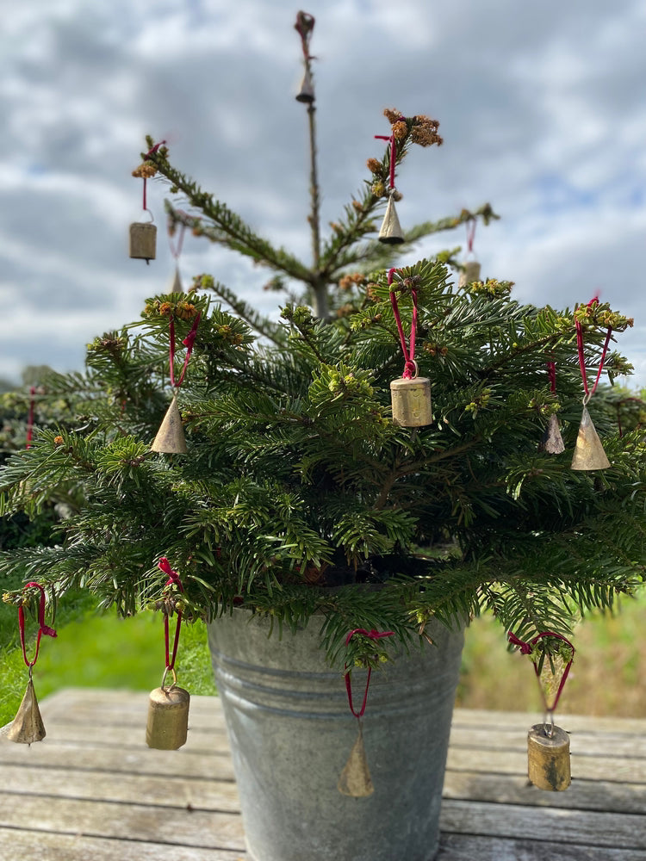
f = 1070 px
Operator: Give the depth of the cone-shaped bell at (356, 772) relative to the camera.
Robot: 83.7 centimeters
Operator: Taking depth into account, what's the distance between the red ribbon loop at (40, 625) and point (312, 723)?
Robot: 25.8 centimeters
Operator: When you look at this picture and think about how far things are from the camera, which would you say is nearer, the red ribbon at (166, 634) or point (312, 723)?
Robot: the red ribbon at (166, 634)
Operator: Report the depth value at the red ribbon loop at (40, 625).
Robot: 82.8 centimeters
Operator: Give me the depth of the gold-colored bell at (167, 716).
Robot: 83.6 centimeters
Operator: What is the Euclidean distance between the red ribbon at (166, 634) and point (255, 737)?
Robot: 20.9 centimeters
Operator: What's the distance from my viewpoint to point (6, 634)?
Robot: 90.6 centimeters
